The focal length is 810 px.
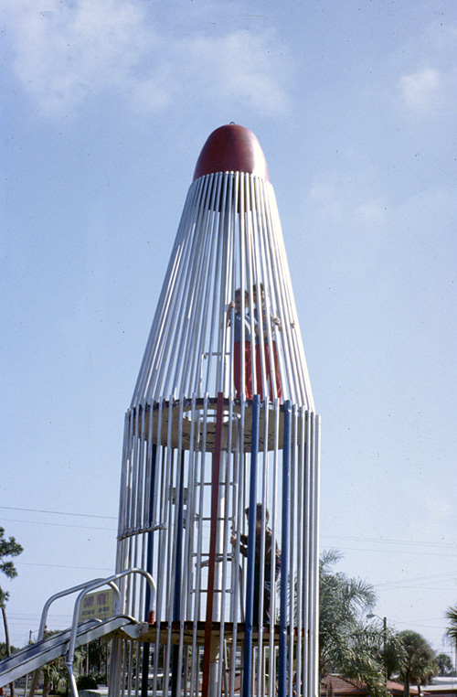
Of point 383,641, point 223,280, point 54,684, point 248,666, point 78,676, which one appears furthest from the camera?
point 54,684

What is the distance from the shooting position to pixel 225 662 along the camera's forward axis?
11.7 m

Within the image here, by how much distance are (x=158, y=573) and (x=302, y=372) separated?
130 inches

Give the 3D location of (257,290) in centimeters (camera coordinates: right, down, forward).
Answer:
(40, -81, 1130)

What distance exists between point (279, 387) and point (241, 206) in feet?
9.31

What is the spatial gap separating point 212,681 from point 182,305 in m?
4.95

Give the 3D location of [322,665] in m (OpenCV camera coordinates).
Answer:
(3.06, 10.33, 26.48)

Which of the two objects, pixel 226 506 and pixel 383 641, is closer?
pixel 226 506

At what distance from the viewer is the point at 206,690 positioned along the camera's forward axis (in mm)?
9648

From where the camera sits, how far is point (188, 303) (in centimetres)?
1144

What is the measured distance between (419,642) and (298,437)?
42.9m

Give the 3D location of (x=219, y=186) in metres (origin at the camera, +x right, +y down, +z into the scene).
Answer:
(-0.13, -2.42, 12.12)

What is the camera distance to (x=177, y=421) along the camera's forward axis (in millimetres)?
11234

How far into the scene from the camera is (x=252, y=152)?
1253 cm

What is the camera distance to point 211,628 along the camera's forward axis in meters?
9.76

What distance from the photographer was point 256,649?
10609 millimetres

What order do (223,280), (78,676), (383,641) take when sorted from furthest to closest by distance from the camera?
(78,676)
(383,641)
(223,280)

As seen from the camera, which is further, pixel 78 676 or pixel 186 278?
pixel 78 676

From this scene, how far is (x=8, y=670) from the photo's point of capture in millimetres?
8656

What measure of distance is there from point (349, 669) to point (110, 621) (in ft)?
59.8

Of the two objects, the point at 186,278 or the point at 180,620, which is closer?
the point at 180,620

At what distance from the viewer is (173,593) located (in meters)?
10.1

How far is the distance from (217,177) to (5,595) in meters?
35.7
